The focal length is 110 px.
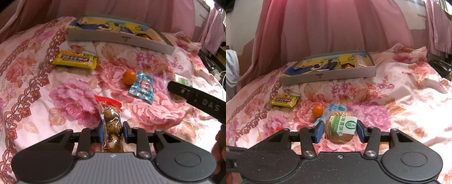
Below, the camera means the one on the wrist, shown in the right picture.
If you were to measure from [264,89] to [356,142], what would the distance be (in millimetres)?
457

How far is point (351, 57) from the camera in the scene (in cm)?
50.9

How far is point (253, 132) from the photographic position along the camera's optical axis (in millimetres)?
222

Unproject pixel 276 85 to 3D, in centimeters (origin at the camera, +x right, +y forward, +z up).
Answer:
(-26.9, 38.6, 5.2)

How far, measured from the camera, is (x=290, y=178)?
3.5cm

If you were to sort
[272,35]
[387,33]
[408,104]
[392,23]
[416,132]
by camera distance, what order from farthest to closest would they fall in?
[272,35]
[387,33]
[392,23]
[408,104]
[416,132]

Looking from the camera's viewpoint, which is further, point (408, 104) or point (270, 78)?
point (270, 78)

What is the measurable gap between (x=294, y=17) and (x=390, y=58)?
0.624m

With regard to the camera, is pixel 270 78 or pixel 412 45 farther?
pixel 270 78

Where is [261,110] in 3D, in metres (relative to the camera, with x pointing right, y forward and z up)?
(-0.297, 0.317, -0.048)

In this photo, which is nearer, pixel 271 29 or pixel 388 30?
pixel 388 30

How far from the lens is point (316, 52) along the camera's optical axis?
0.701 metres

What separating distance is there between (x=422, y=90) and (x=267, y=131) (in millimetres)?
515

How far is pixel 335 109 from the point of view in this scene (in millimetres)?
293

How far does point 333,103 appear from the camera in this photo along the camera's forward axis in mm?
315

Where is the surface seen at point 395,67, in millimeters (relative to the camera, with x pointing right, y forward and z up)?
(216, 357, 116)

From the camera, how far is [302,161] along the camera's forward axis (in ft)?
0.162

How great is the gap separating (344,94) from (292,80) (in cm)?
20.2

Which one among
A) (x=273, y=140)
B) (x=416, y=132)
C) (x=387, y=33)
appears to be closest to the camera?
(x=273, y=140)

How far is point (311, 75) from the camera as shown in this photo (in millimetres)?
338

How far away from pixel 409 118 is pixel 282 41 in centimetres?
79.4

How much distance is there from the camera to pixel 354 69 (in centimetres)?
31.6

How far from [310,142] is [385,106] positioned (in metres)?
0.270
